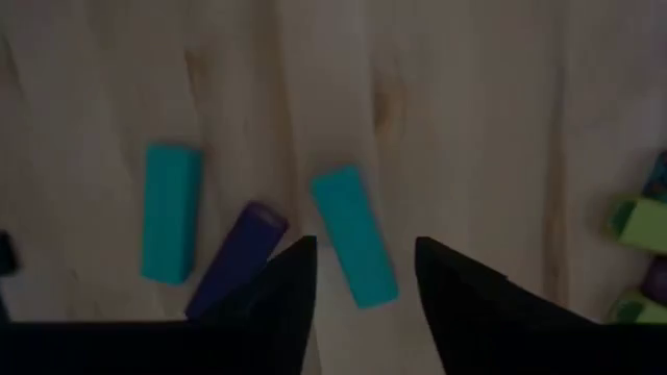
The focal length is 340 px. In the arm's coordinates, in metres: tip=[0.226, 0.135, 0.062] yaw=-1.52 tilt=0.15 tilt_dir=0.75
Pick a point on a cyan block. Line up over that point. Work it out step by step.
Cyan block: at (354, 234)
Going straight down, the gripper lands at: (369, 196)
Error right in the picture ≈ -0.007 m
Error up in the picture ≈ -0.020 m
Picture right, in the arm's axes = (cos(yaw), sin(yaw)) = (cos(-1.52), sin(-1.52)) = (0.051, -0.999)
Picture up, in the arm's axes = (-sin(yaw), cos(yaw)) = (0.999, 0.051)
Move = error right × picture right + error up × picture up = -0.007 × (0.051, -0.999) + (-0.020) × (0.999, 0.051) = (-0.020, 0.006) m
New position = tip + move = (0.226, 0.135) + (-0.020, 0.006) = (0.206, 0.141) m
Length of the move = √((-0.020)² + 0.006²) = 0.021 m
Lined up already (within 0.02 m)? 0.021 ≥ 0.02, so no
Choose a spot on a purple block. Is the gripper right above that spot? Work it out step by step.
Purple block: at (239, 256)
Going straight down, the gripper lands at: (369, 196)
Error right in the picture ≈ -0.069 m
Error up in the picture ≈ -0.035 m
Picture right, in the arm's axes = (cos(yaw), sin(yaw)) = (cos(-1.52), sin(-1.52)) = (0.051, -0.999)
Picture up, in the arm's axes = (-sin(yaw), cos(yaw)) = (0.999, 0.051)
Move = error right × picture right + error up × picture up = -0.069 × (0.051, -0.999) + (-0.035) × (0.999, 0.051) = (-0.038, 0.067) m
New position = tip + move = (0.226, 0.135) + (-0.038, 0.067) = (0.188, 0.202) m
Length of the move = √((-0.038)² + 0.067²) = 0.077 m
Lined up (within 0.02 m)? 0.077 ≥ 0.02, so no
